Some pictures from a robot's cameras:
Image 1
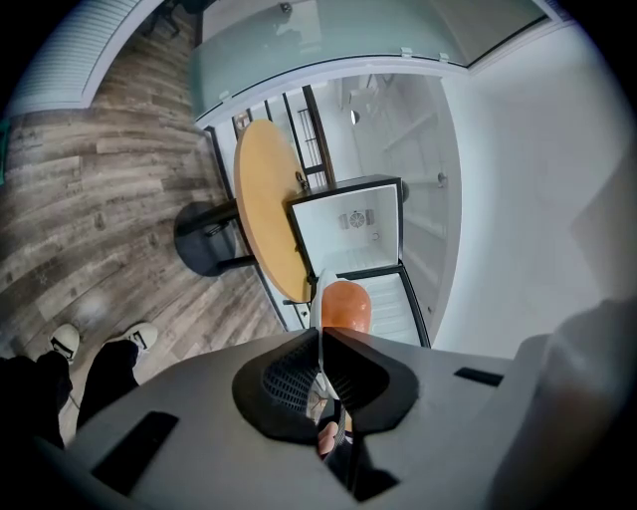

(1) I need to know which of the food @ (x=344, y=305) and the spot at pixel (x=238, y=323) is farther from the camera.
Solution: spot at pixel (x=238, y=323)
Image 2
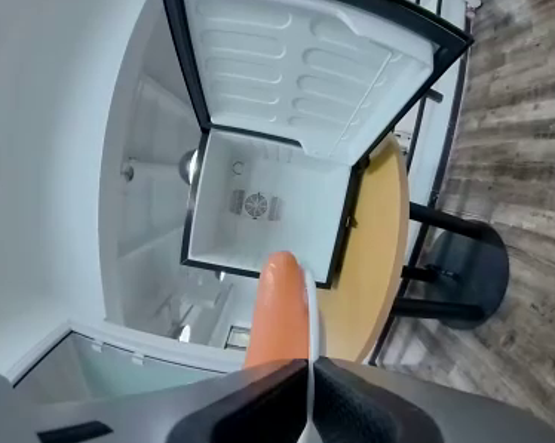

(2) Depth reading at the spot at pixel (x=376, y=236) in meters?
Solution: 0.474
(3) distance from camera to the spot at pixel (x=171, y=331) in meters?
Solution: 3.646
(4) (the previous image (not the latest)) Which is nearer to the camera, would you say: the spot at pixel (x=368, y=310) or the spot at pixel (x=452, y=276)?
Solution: spot at pixel (x=368, y=310)
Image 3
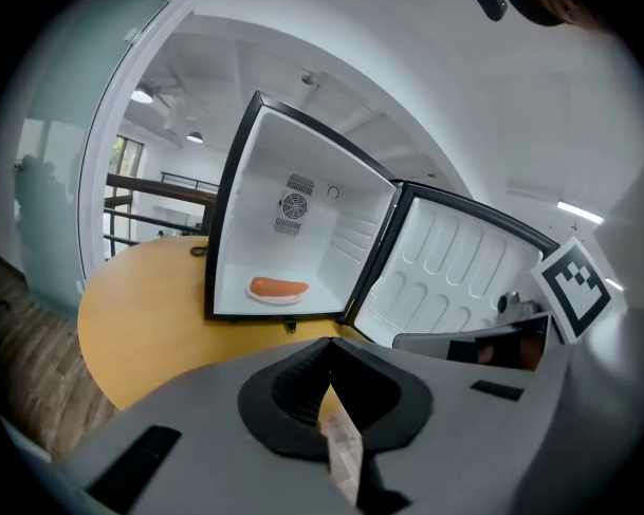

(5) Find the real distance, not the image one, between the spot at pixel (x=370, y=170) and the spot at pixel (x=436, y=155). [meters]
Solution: 1.748
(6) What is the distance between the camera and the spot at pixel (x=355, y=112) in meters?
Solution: 2.504
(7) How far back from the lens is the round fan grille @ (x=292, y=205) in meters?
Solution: 0.496
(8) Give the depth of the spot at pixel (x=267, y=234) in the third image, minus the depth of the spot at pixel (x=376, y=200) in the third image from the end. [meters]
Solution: -0.231
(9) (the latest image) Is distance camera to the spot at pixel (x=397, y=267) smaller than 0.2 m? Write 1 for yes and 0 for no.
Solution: 0
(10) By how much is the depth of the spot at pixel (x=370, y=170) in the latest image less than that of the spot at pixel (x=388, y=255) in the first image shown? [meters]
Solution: 0.393
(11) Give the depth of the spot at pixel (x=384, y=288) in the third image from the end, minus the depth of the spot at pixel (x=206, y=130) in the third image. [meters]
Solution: -1.972
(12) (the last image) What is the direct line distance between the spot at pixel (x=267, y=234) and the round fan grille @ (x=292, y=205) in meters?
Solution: 0.123
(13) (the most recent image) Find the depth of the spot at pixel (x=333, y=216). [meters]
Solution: 0.581
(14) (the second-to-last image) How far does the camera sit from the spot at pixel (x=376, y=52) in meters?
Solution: 0.287
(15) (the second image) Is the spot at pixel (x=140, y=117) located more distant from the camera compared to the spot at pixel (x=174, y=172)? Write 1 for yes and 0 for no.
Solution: 0
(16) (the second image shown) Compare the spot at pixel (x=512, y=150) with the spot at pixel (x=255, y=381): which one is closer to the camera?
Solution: spot at pixel (x=255, y=381)
